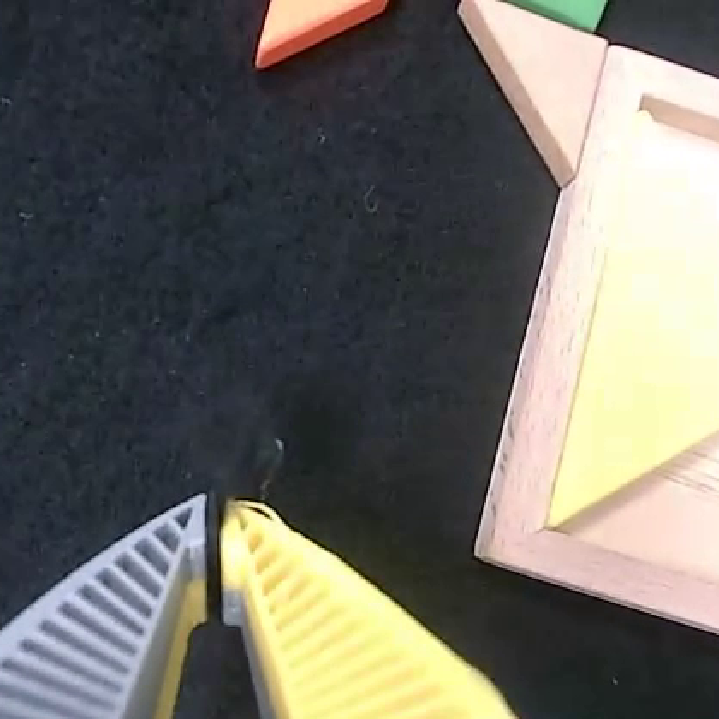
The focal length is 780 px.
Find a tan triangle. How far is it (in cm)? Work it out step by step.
Location: (533, 76)
Edge pixels: (507, 96), (604, 39)
Size in the image = √((604 - 507)² + (96 - 39)²) = 113 px
True size ≈ 2.7 cm
Depth = focal length × true size / size in the image = 780 × 2.7 / 113 = 18.6 cm
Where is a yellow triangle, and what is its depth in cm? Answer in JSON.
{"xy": [687, 368], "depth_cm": 16.9}
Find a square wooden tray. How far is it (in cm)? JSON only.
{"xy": [533, 428], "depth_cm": 16.3}
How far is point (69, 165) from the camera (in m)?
0.165
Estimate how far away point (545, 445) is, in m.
0.162
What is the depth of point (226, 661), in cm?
15.0
